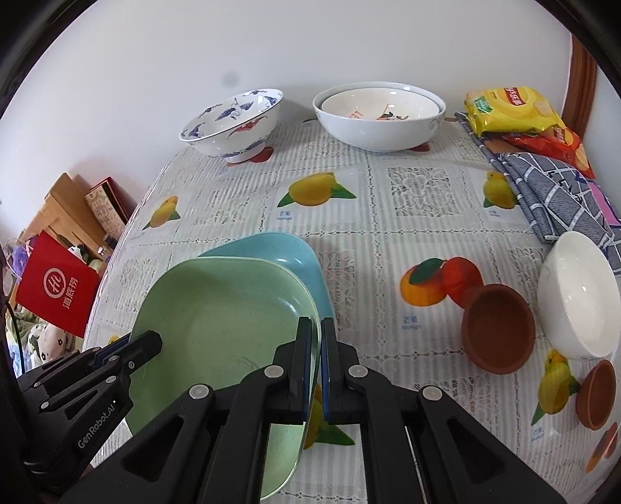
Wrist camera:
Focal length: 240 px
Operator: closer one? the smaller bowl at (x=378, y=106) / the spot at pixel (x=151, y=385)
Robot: Should be the spot at pixel (x=151, y=385).
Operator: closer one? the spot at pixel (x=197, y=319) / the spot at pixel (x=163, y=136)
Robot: Should be the spot at pixel (x=197, y=319).
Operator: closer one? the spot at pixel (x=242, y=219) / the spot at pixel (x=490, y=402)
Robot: Should be the spot at pixel (x=490, y=402).
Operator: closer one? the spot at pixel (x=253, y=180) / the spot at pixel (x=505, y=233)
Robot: Should be the spot at pixel (x=505, y=233).
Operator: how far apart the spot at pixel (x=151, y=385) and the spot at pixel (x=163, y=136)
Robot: The distance is about 54.8 centimeters.
